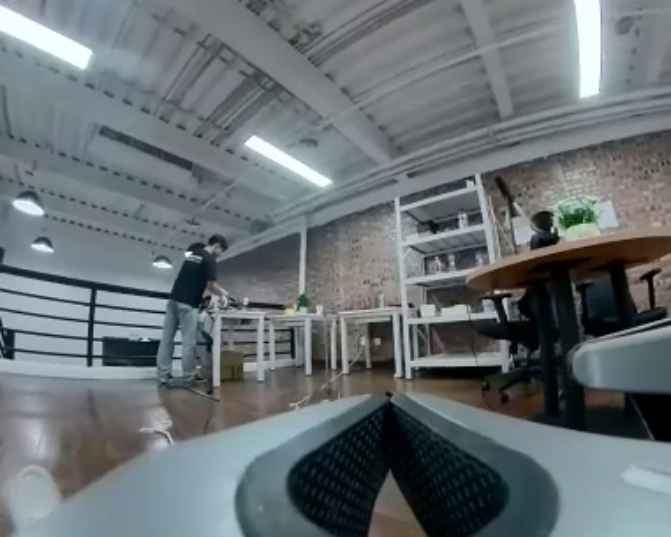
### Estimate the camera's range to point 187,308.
2563 millimetres, roughly.

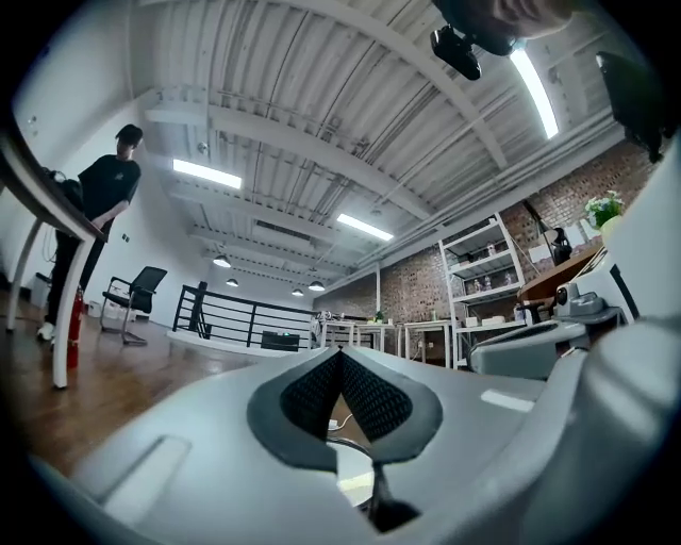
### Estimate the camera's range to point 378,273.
4323 millimetres, roughly.

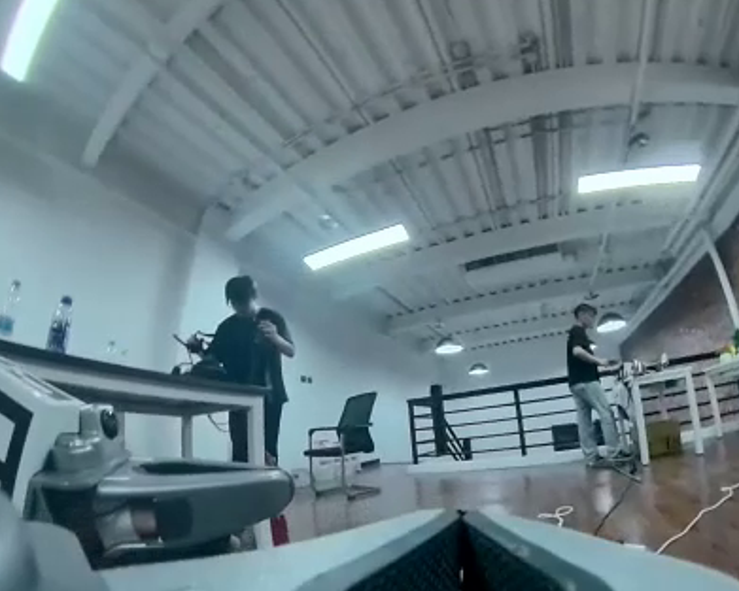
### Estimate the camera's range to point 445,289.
4900 millimetres, roughly.

